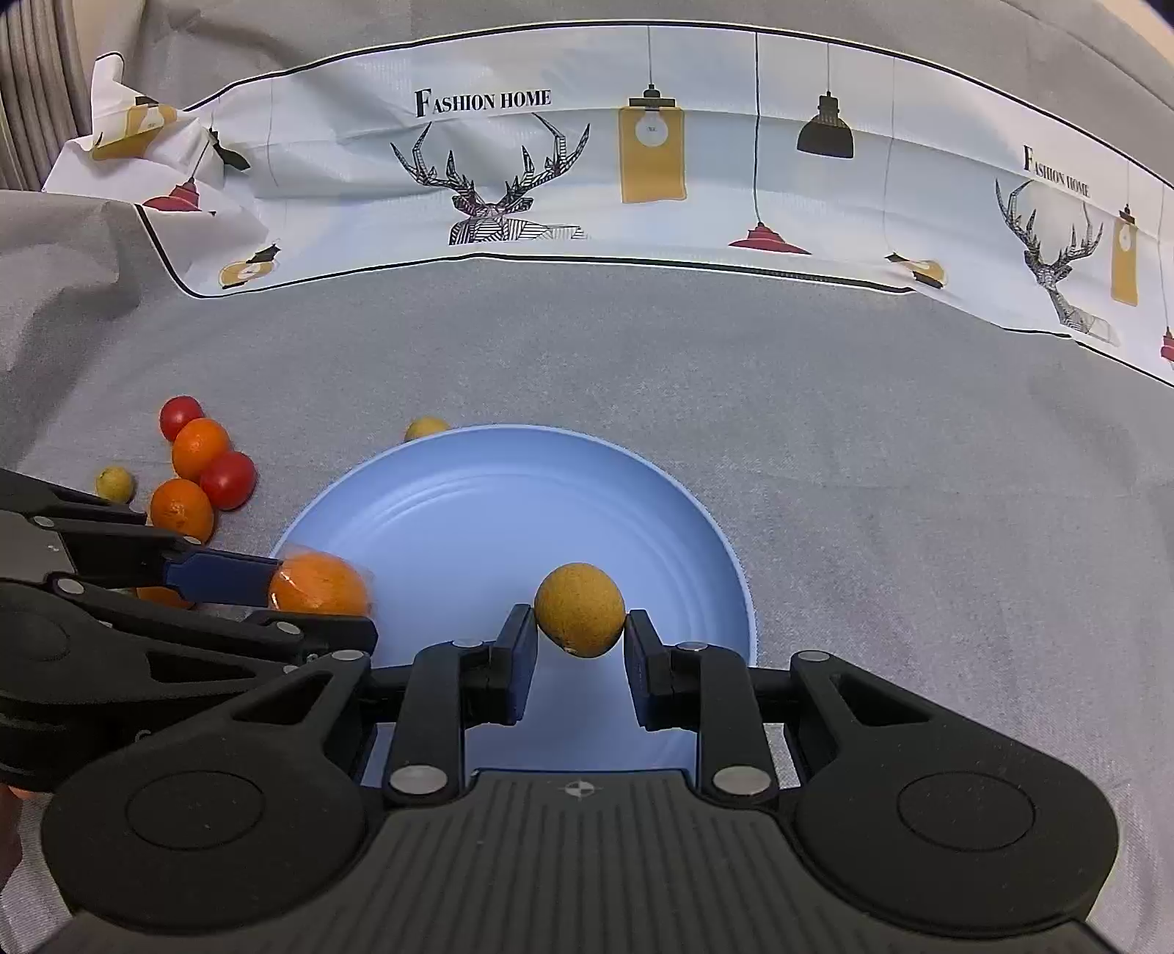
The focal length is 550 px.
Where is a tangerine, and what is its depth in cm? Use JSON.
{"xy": [318, 583], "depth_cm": 17.2}
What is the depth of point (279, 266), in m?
0.437
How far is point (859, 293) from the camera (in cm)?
37.9
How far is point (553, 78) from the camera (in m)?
0.398
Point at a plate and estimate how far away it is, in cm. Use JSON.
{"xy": [513, 505], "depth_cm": 25.0}
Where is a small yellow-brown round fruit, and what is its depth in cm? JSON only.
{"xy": [579, 607], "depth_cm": 13.6}
